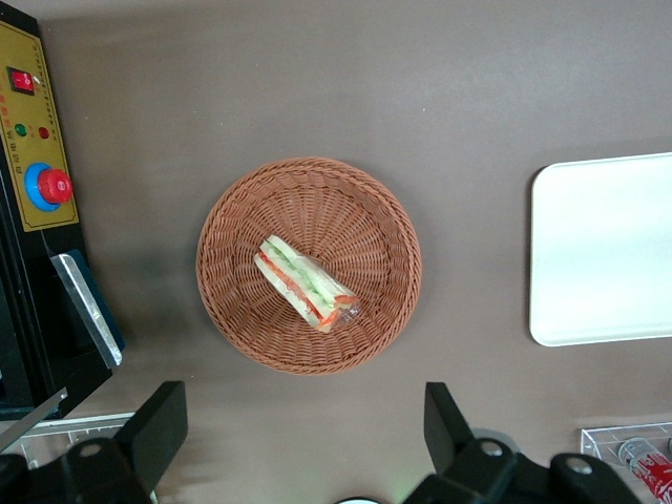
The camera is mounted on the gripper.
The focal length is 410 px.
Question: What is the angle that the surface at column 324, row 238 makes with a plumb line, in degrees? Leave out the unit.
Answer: 89

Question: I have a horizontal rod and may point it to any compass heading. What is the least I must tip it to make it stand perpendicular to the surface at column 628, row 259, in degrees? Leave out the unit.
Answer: 90

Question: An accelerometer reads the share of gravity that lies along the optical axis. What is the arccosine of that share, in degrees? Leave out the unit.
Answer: 13

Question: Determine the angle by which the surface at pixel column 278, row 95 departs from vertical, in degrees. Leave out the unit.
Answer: 90

